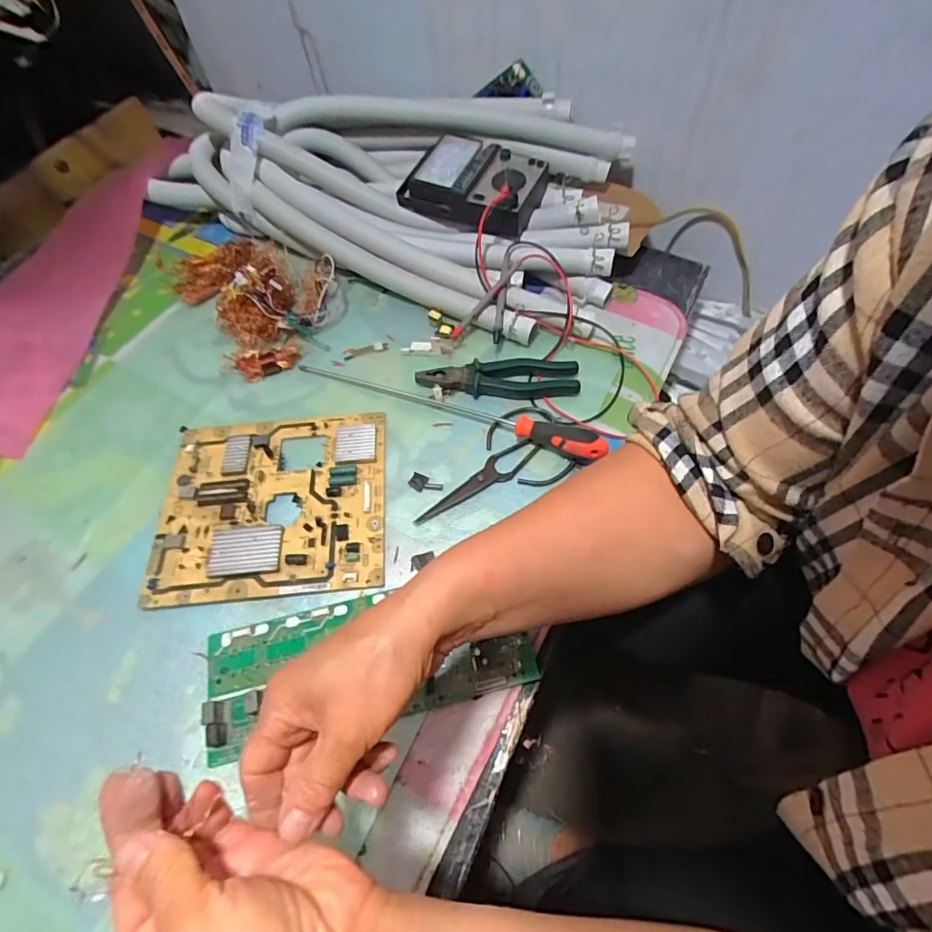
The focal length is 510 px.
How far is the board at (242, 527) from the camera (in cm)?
54.6
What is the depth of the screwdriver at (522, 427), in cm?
59.1
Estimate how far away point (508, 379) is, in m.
0.605
